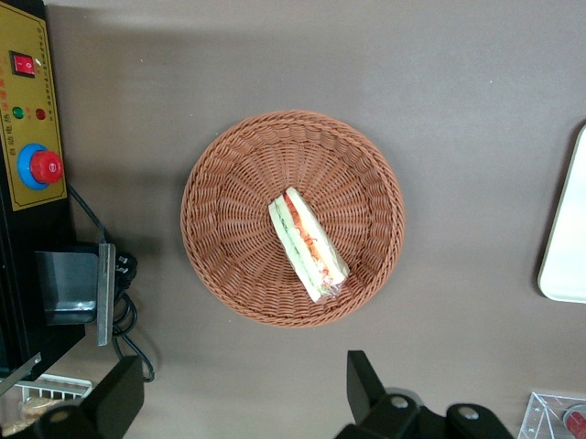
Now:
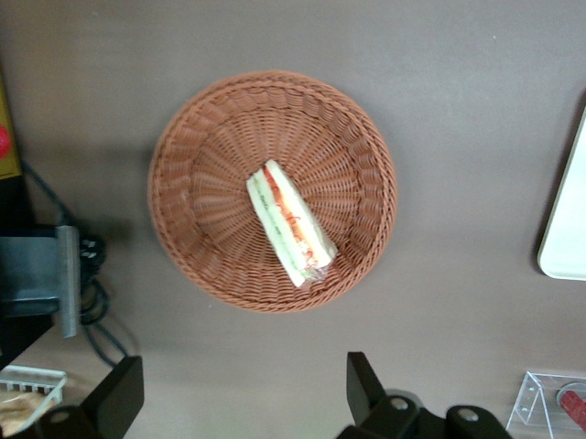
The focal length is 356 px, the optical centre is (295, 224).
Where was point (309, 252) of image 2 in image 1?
[324, 271]
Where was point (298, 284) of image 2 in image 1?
[315, 299]
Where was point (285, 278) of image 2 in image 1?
[300, 295]
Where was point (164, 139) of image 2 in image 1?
[198, 168]
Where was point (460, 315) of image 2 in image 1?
[465, 334]
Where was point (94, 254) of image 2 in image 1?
[127, 270]
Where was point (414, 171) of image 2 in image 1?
[420, 198]
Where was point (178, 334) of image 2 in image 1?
[198, 347]
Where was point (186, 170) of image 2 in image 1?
[214, 195]
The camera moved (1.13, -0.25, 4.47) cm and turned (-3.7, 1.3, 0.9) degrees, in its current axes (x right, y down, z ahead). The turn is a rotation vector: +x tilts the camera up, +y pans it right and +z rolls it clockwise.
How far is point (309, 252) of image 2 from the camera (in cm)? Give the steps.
In image 1: (324, 271)
Lens distortion: small
With the camera's turn undone = (324, 271) rotated by (3.7, -1.3, -0.9) degrees = (316, 247)
Shift in x = 316 - 309 = 7 px, too small to triangulate
Depth ≈ 37.2 cm
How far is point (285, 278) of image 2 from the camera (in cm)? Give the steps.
In image 1: (300, 295)
Lens distortion: small
With the camera's turn undone = (300, 295) rotated by (3.7, -1.3, -0.9) degrees = (293, 271)
Shift in x = 293 - 285 = 8 px, too small to triangulate
Depth ≈ 48.8 cm
